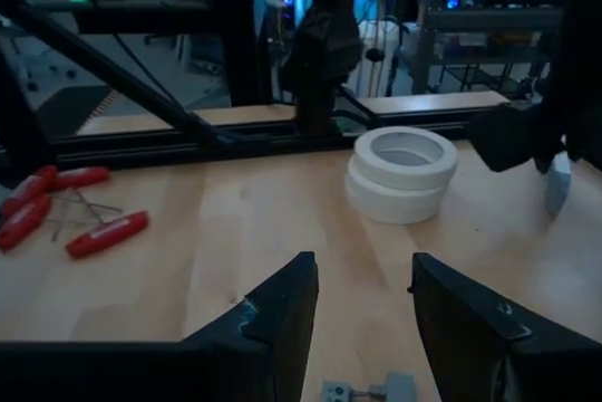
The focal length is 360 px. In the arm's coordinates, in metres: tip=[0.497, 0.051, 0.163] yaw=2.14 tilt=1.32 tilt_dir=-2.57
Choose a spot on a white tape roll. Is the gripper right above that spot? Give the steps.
White tape roll: pixel (405, 155)
Going straight down, the gripper lands: below the image
Offset right in the image: about 0.078 m
Offset up in the image: about 0.311 m
Image right, in the arm's axes = (cos(yaw), sin(yaw)) = (cos(2.14), sin(2.14)) = (-0.539, 0.842)
Image up, in the arm's axes = (-sin(yaw), cos(yaw)) = (-0.842, -0.539)
Move = offset right * image right + offset up * image up = 0.078 * (-0.539, 0.842) + 0.311 * (-0.842, -0.539) = (-0.304, -0.102) m
Target = tip + move = (0.497, 0.051) + (-0.304, -0.102) = (0.193, -0.051) m
Distance to move = sqrt((-0.304)^2 + (-0.102)^2) = 0.321 m
Lined up (within 0.02 m)? 0.321 >= 0.02, so no
